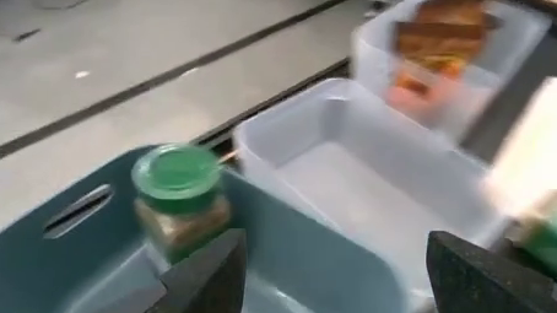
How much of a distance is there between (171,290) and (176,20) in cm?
241.7

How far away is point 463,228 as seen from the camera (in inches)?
12.75

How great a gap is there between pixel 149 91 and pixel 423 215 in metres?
1.662

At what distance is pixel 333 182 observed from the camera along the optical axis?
14.26 inches

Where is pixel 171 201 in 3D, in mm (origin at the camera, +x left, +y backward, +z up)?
(55, -206, -24)

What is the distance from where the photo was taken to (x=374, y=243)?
317mm

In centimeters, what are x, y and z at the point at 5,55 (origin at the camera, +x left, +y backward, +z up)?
(131.7, -197.2, 48.4)

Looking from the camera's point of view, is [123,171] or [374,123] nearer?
[123,171]

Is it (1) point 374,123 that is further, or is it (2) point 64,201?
(1) point 374,123

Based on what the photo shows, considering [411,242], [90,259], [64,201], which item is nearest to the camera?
[64,201]

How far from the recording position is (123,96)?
1779mm

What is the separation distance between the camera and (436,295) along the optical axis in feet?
0.311

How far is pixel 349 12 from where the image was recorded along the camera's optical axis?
2436mm

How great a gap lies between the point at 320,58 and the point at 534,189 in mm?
1785

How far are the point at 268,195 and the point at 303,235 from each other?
33 mm

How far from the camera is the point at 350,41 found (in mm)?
2201

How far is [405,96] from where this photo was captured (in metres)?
0.385

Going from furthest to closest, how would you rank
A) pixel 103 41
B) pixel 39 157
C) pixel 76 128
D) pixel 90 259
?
pixel 103 41 → pixel 76 128 → pixel 39 157 → pixel 90 259

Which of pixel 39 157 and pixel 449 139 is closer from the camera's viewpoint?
pixel 449 139

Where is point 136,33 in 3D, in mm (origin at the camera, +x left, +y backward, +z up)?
(752, -2168, 650)

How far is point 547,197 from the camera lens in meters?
0.302

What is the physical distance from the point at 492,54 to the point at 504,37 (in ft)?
0.079

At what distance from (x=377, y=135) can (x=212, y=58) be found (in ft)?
5.811
